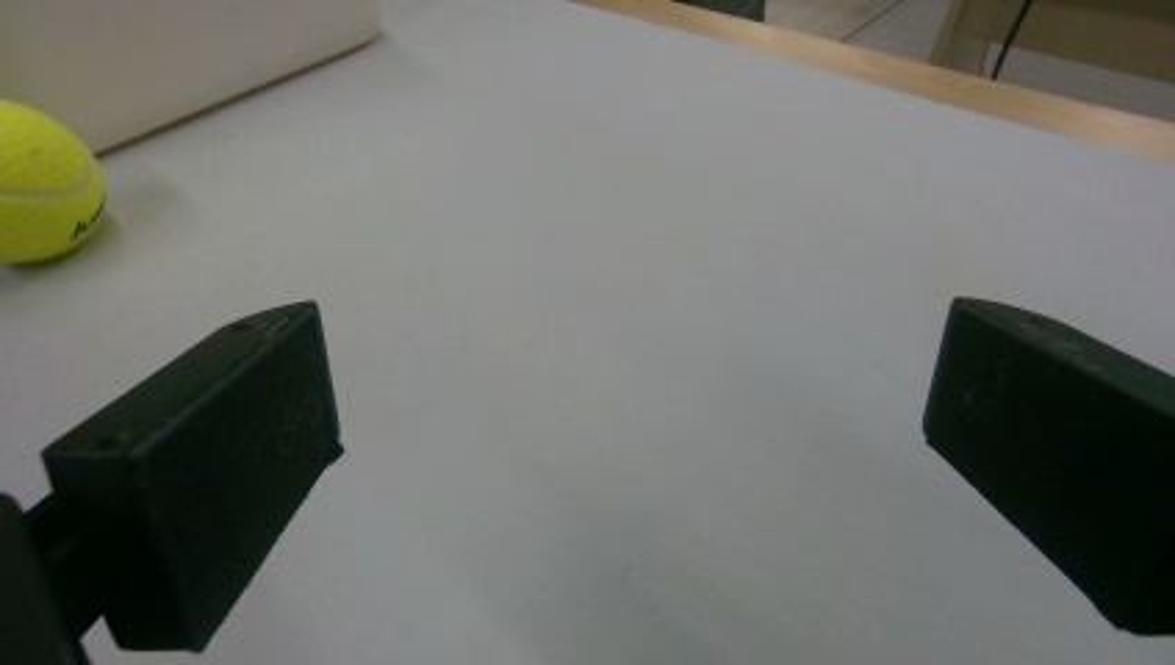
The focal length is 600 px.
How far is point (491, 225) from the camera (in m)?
0.28
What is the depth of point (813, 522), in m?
0.17
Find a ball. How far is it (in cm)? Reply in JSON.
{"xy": [42, 181], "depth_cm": 24.0}
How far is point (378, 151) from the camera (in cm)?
32.7
